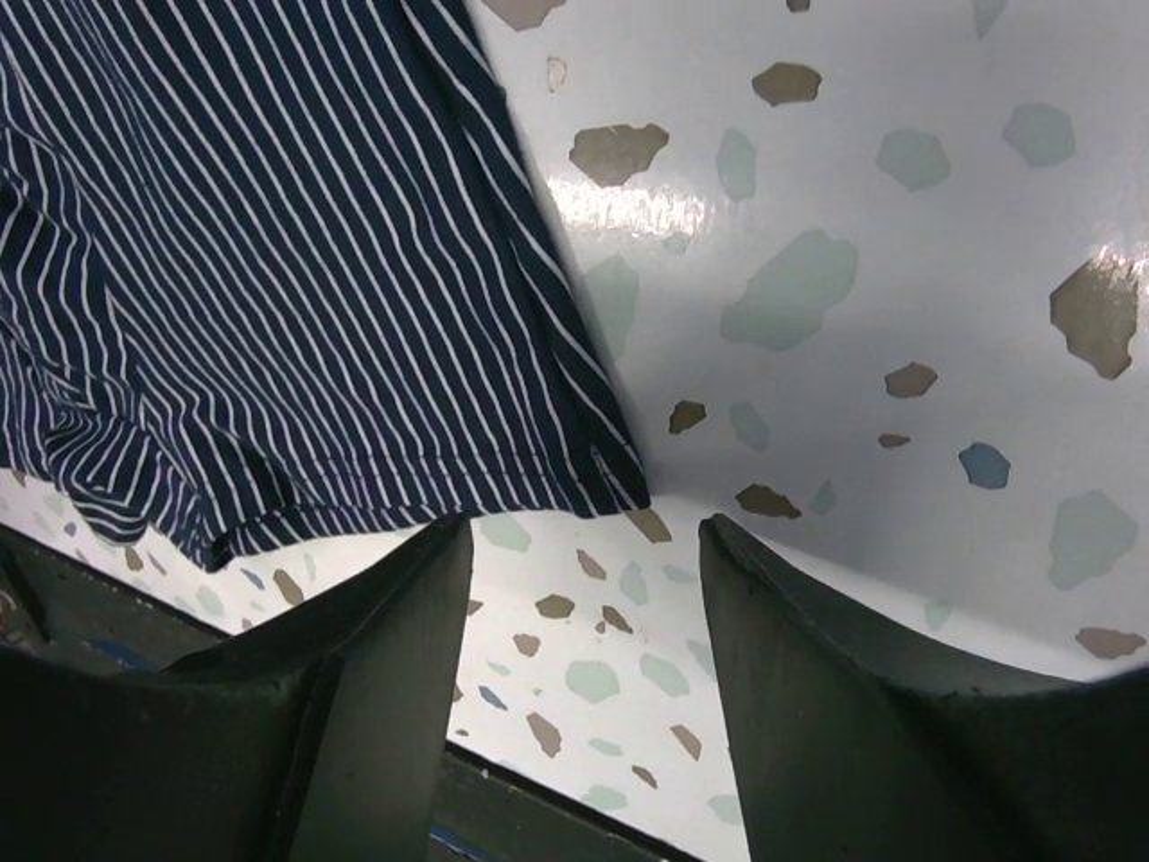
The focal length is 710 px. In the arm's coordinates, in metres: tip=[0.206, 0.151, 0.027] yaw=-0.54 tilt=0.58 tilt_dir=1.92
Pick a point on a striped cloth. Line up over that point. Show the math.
Striped cloth: pixel (289, 315)
Where the gripper would land: (611, 492)
Error right in the picture ≈ -0.094 m
Error up in the picture ≈ 0.026 m
Picture right, in the arm's axes = (cos(yaw), sin(yaw)) = (cos(-0.54), sin(-0.54)) = (0.858, -0.514)
Picture up, in the arm's axes = (-sin(yaw), cos(yaw)) = (0.514, 0.858)
Move = error right * picture right + error up * picture up = -0.094 * (0.858, -0.514) + 0.026 * (0.514, 0.858) = (-0.067, 0.071) m
New position = tip + move = (0.206, 0.151) + (-0.067, 0.071) = (0.139, 0.222) m
Distance to move = sqrt((-0.067)^2 + 0.071^2) = 0.098 m
Lined up before the move (within 0.02 m)? 0.098 >= 0.02, so no
